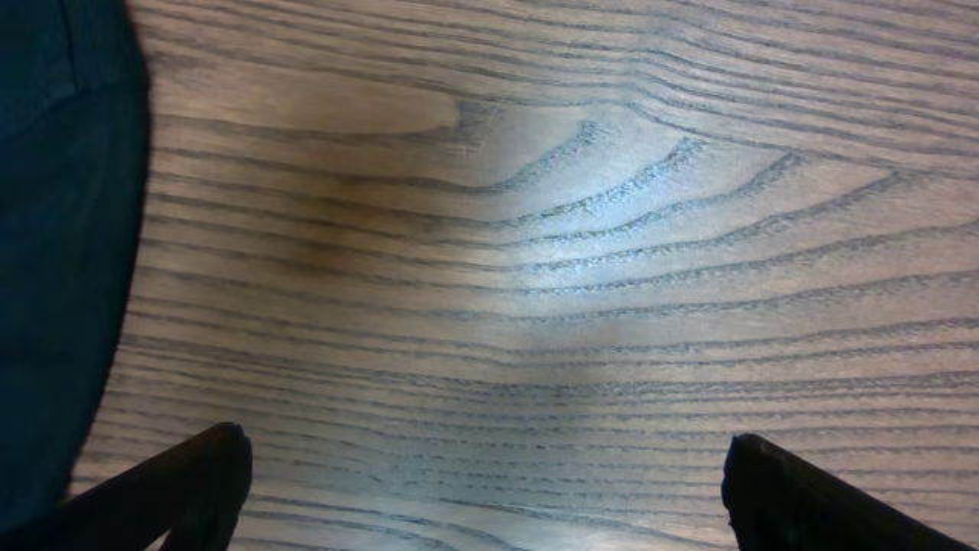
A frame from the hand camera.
Operator: how much do we shift the wrist sideways to center the fingers on the black fabric at (x=72, y=68)
[A] right: 4.3 inches
[B] left: 4.3 inches
Robot: [B]
Operator: Robot, how far forward along the gripper's pointing direction is the black fabric at (x=72, y=68) from your fingertips?
[A] 1.5 inches
[B] 2.8 inches
[C] 0.8 inches
[D] 0.4 inches
Robot: [B]
